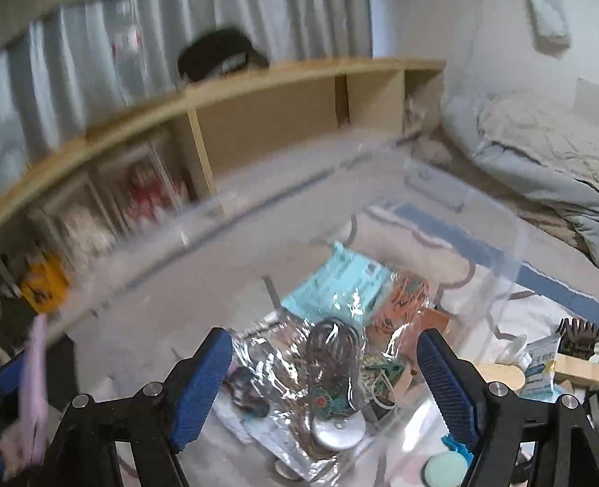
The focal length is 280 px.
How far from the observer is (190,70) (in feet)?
1.565

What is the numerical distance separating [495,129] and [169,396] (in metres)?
0.802

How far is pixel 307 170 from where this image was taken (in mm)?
729

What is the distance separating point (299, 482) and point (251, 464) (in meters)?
0.059

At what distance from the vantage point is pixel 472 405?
5.9 cm

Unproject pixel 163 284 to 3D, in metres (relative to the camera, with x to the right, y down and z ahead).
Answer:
(-0.262, 0.075, 0.487)

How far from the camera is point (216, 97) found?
0.459 metres

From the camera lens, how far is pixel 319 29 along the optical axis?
2.647 feet

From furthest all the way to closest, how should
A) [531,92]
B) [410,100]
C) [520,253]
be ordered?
[410,100], [531,92], [520,253]

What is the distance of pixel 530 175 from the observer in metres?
0.478

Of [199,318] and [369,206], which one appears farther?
[369,206]

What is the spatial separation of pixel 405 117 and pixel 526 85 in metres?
0.523

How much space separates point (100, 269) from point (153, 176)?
238 millimetres

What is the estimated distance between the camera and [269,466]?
23.8 cm

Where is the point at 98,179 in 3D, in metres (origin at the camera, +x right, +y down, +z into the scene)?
(-0.424, -0.138, 0.465)

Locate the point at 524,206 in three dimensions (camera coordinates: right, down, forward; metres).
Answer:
(0.563, -0.102, 0.536)

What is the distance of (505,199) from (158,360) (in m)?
0.823

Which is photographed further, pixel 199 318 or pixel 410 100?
pixel 410 100

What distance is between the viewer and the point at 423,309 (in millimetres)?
310

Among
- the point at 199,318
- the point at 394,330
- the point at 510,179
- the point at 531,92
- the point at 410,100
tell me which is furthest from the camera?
the point at 410,100

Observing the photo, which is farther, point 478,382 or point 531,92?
point 531,92

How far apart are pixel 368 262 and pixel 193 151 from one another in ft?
1.284

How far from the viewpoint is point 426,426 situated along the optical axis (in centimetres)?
25.5
